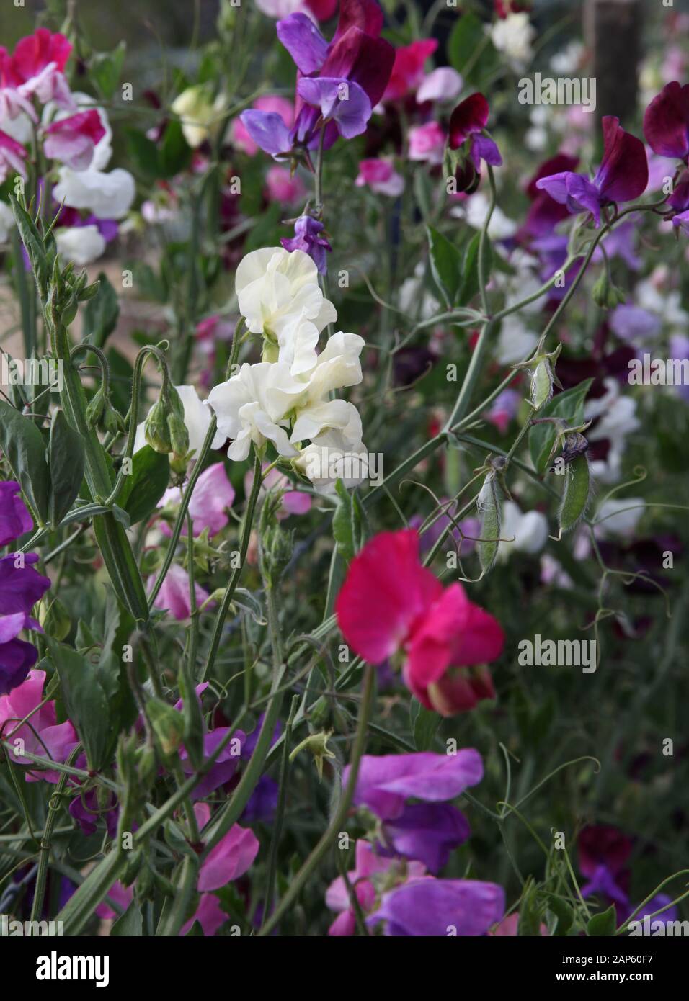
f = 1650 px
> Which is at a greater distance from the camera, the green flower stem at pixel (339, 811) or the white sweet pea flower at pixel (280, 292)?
The white sweet pea flower.
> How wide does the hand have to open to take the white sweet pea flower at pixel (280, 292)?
Around 3.7 centimetres.
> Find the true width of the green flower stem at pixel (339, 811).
Around 0.3 centimetres.
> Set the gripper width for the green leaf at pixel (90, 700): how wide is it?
Around 1.8 centimetres.
